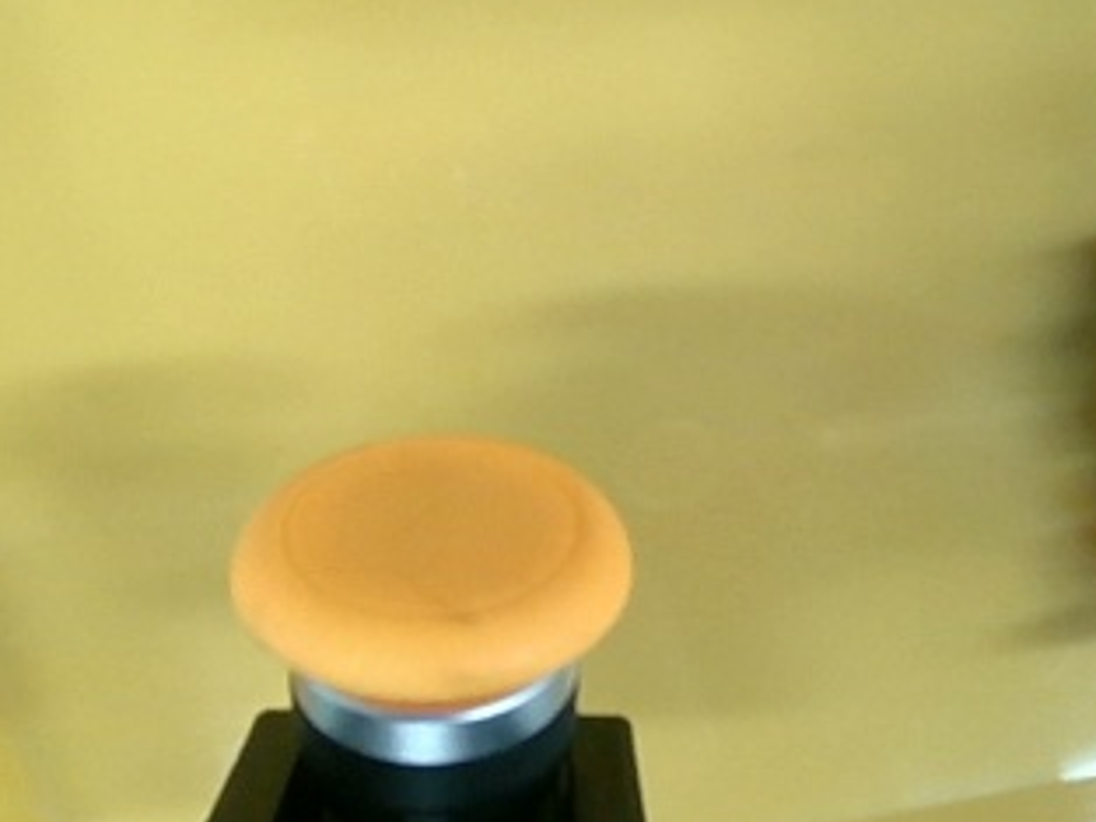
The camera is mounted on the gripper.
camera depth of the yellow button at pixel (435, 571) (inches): 5.2
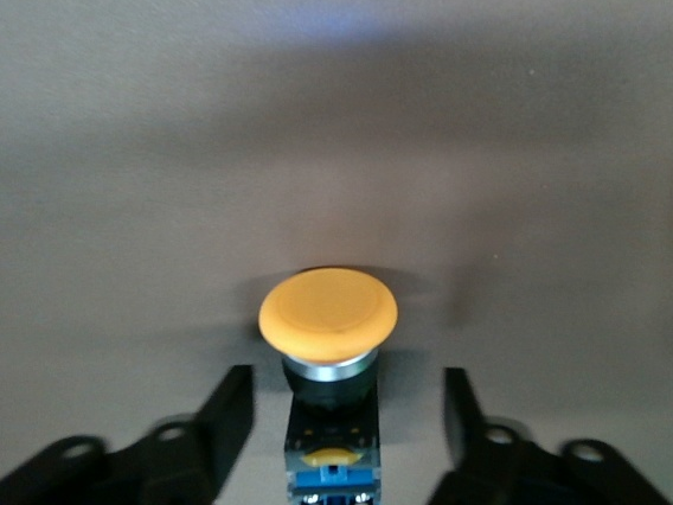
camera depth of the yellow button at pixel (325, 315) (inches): 4.9
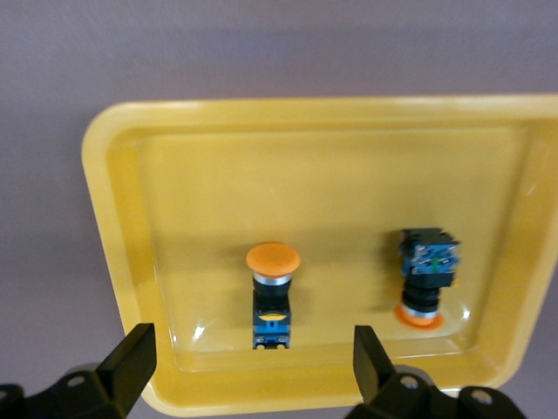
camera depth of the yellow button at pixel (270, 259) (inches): 9.7
